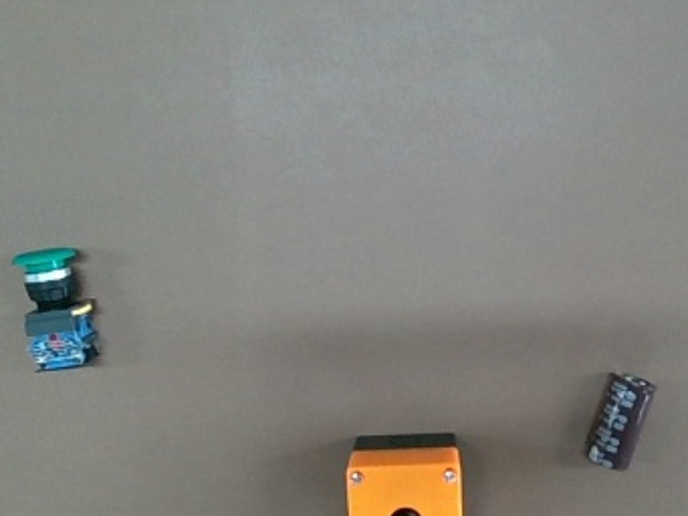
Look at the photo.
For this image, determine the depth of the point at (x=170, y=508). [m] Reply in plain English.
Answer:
From where the picture was taken, the point at (x=170, y=508) is about 0.567m away.
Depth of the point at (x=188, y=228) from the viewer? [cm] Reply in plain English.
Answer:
Relative to the camera, the point at (x=188, y=228) sits at a depth of 54.2cm.
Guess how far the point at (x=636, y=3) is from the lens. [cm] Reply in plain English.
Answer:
The point at (x=636, y=3) has a depth from the camera of 49.7cm.
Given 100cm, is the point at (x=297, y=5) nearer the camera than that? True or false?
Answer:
True
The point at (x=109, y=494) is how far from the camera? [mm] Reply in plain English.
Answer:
The point at (x=109, y=494) lies at roughly 570mm from the camera.
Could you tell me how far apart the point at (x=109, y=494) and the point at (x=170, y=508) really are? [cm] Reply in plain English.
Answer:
The vector from the point at (x=109, y=494) to the point at (x=170, y=508) has a length of 4.4cm.
